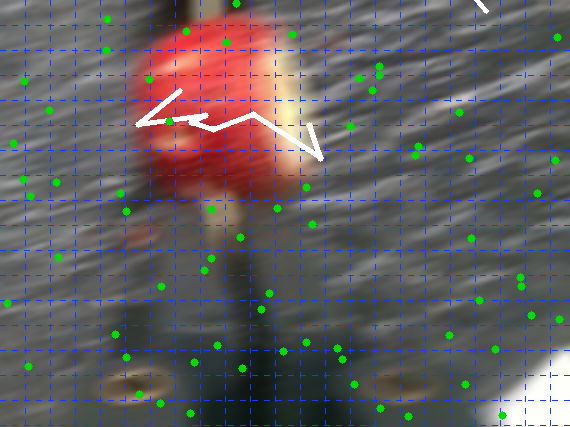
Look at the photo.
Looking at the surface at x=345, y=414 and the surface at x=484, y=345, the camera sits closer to the surface at x=345, y=414.
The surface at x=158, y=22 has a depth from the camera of 15.1 cm.
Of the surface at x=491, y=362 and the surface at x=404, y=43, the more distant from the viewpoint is the surface at x=404, y=43.
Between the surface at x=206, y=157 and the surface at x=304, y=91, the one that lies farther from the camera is the surface at x=304, y=91.
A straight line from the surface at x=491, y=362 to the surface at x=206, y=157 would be 5.7 cm long.
